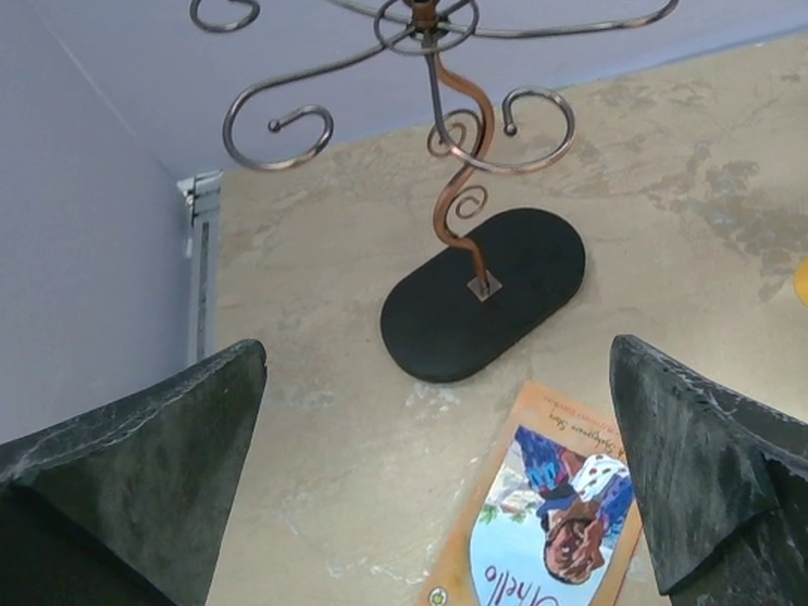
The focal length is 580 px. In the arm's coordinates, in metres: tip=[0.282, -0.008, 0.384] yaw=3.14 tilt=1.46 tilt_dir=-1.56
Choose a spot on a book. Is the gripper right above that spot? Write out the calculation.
Book: pixel (544, 535)
Spot straight below the gripper: (515, 561)
Offset right in the picture ~ 0.023 m
Offset up in the picture ~ 0.018 m
Picture right, in the arm's axes = (cos(yaw), sin(yaw)) = (cos(3.14), sin(3.14)) = (-1.000, 0.002)
Picture up, in the arm's axes = (-sin(yaw), cos(yaw)) = (-0.002, -1.000)
Move = offset right * picture right + offset up * picture up = 0.023 * (-1.000, 0.002) + 0.018 * (-0.002, -1.000) = (-0.023, -0.018) m
New position = tip + move = (0.282, -0.008) + (-0.023, -0.018) = (0.259, -0.026) m
Length of the move = sqrt((-0.023)**2 + (-0.018)**2) = 0.029 m
Lined up (within 0.02 m)? 0.029 >= 0.02, so no
